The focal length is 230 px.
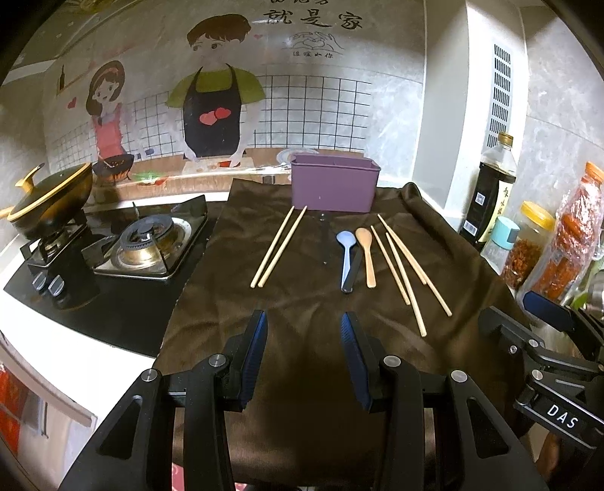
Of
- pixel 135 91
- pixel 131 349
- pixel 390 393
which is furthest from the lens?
pixel 135 91

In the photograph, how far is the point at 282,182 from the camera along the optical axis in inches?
23.13

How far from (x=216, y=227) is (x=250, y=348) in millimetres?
371

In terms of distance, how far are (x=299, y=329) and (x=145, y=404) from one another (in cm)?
21.6

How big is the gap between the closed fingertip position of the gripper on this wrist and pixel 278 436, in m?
0.126

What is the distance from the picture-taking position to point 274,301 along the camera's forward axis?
29.2 cm

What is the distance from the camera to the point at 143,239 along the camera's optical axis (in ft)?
1.156

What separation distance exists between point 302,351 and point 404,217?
37.8 centimetres

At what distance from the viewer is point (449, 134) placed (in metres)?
0.376

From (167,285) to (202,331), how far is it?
114 millimetres

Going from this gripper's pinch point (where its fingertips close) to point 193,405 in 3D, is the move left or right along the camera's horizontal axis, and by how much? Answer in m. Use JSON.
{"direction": "left", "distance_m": 0.033}

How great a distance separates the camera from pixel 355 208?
499 mm

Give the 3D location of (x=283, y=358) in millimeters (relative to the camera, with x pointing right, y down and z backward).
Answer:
(-20, 107, -224)

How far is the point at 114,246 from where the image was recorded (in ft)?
1.204

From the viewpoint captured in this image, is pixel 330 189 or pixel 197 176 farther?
pixel 197 176

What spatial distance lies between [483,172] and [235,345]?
0.477m

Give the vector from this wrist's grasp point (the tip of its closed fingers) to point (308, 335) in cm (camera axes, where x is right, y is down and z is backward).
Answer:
(0.6, 5.5, -12.1)

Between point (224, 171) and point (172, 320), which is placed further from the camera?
point (224, 171)

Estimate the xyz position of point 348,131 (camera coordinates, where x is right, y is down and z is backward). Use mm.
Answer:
(115, -314, -521)

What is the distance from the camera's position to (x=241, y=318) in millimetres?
265

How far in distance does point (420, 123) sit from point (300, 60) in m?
0.350

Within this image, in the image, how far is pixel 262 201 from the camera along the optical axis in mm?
508

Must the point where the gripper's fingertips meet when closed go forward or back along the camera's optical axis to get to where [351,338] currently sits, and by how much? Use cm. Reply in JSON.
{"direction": "back", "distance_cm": 3.2}

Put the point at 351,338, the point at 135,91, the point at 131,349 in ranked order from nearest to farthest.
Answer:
the point at 351,338
the point at 131,349
the point at 135,91

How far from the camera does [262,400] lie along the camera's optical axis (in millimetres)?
184

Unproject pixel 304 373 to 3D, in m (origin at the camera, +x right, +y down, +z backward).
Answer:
(0.001, 0.118, -0.211)

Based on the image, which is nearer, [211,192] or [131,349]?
[131,349]
